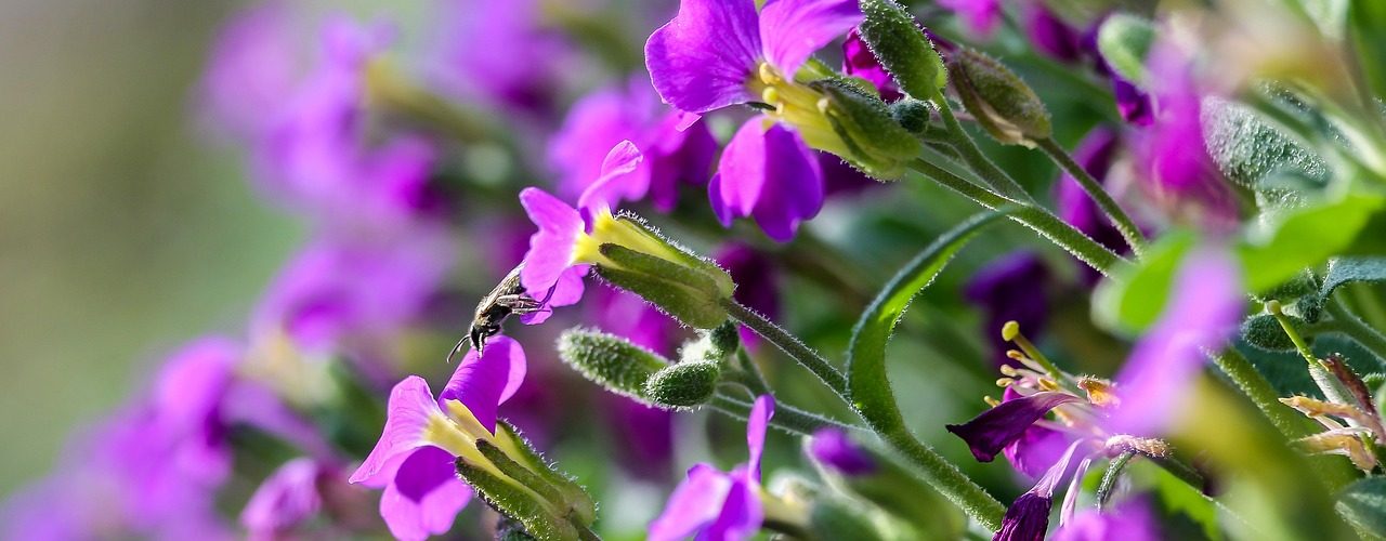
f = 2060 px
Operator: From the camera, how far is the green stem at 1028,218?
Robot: approximately 14.7 cm
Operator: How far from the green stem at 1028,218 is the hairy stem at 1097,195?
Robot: approximately 0.8 cm
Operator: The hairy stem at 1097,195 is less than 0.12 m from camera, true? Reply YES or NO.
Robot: NO
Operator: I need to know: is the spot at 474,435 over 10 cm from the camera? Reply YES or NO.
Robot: YES
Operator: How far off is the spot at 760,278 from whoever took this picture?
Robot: approximately 21.2 cm
